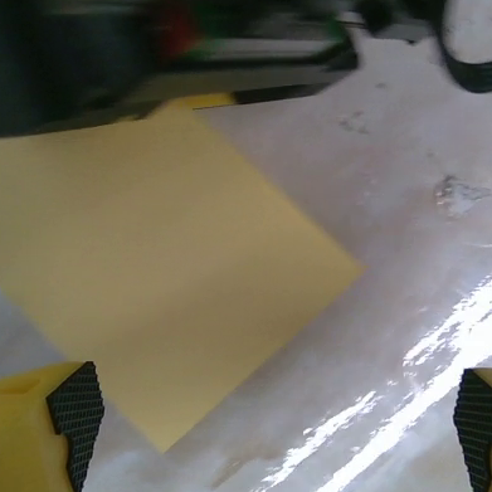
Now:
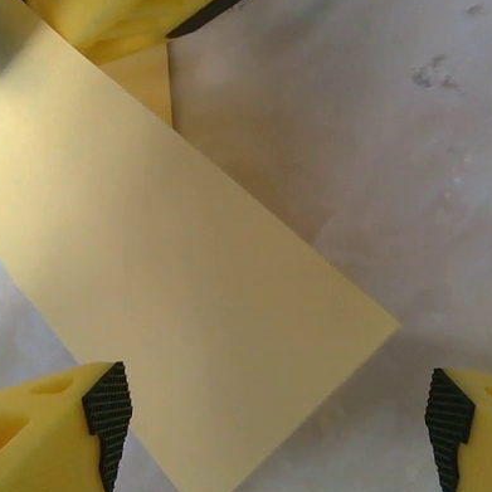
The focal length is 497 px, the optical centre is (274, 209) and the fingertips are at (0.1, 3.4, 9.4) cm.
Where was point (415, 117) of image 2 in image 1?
[341, 150]
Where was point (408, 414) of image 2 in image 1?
[329, 354]
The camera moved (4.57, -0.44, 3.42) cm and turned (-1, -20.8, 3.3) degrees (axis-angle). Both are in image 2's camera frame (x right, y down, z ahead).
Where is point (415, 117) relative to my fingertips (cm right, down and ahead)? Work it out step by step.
Match in image 1: (341, 150)
Lens distortion: small
With the camera's turn undone = (341, 150) rotated by (1, 20.8, -3.3) degrees = (539, 123)
Disparity in x = 539 − 415 = 124 px
Pixels from centre = 539 − 274 = 265 px
Depth = (focal length × move right − pixels from centre × move ahead) / disparity = (497 × 4.57 − 265 × 3.42) / 124 = (2271.29 − 906.3) / 124 = 1364.99 / 124 = 11.0 cm
Right of the camera = (x − centre x) × depth / focal length = (415 − 274) × 11.0 / 497 = 3.1 cm
Down from the camera = (y − centre y) × depth / focal length = (117 − 209) × 11.0 / 497 = -2.0 cm
Offset = (right, down, depth) − fingertips = (3.1, -2.0, 11.0) − (0.1, 3.4, 9.4) = (3.0, -5.4, 1.6) cm
Between the fingers? no
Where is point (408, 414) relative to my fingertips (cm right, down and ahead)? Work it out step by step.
Match in image 1: (329, 354)
Lens distortion: small
With the camera's turn undone = (329, 354) rotated by (1, 20.8, -3.3) degrees = (537, 352)
Disparity in x = 537 − 408 = 129 px
Pixels from centre = 537 − 274 = 263 px
Depth = (focal length × move right − pixels from centre × move ahead) / disparity = (497 × 4.57 − 263 × 3.42) / 129 = (2271.29 − 899.46) / 129 = 1371.83 / 129 = 10.6 cm
Right of the camera = (x − centre x) × depth / focal length = (408 − 274) × 10.6 / 497 = 2.9 cm
Down from the camera = (y − centre y) × depth / focal length = (414 − 209) × 10.6 / 497 = 4.4 cm
Offset = (right, down, depth) − fingertips = (2.9, 4.4, 10.6) − (0.1, 3.4, 9.4) = (2.8, 1.0, 1.2) cm
Between the fingers? maybe
